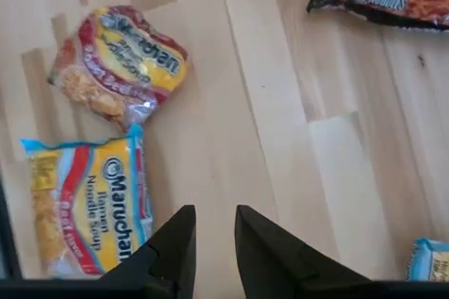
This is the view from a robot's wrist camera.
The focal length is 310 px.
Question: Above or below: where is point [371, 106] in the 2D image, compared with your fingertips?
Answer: above

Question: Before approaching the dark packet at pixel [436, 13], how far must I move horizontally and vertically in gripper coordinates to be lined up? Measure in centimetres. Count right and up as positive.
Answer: 17.7, 8.5

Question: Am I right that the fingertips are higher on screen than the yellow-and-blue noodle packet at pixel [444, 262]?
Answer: yes

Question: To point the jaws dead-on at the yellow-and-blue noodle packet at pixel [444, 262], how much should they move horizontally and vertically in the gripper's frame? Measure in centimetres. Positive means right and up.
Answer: 17.5, -8.6

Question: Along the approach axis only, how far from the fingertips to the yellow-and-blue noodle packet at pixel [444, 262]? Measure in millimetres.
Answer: 86

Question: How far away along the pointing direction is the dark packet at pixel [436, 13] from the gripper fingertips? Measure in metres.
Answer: 0.162

